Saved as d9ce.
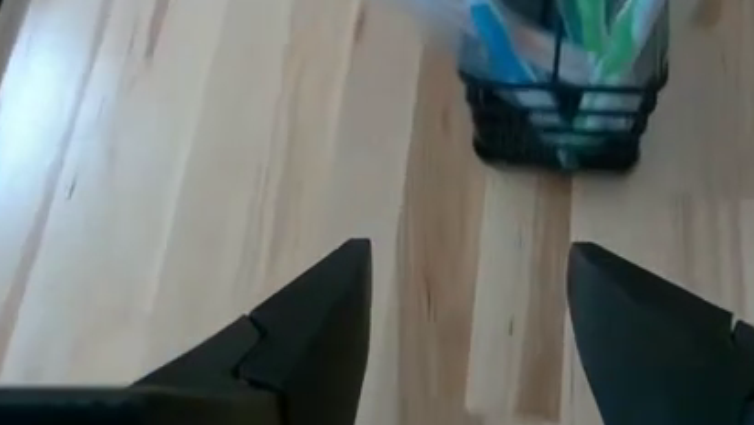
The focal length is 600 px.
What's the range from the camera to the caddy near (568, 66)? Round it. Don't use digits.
twenty-three centimetres
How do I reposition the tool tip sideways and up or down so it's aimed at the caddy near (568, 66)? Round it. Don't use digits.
right: five centimetres; up: two centimetres
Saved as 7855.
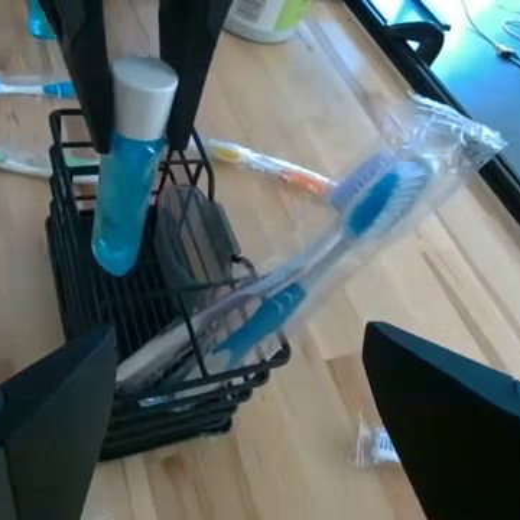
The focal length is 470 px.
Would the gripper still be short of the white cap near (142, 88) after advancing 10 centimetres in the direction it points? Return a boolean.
false
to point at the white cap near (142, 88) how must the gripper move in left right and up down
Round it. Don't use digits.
left: three centimetres; up: five centimetres
